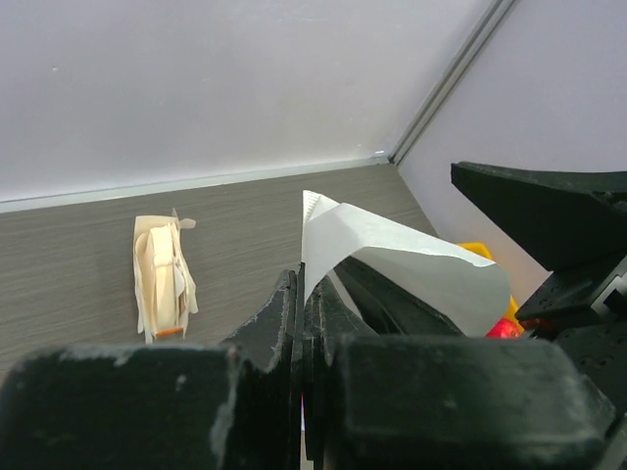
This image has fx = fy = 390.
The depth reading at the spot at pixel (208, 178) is 76.3 centimeters.
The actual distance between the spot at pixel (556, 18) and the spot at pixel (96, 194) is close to 83.1 centimeters.
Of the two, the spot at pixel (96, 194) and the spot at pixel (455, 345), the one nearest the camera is the spot at pixel (455, 345).
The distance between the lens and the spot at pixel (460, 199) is 85.8 centimeters.
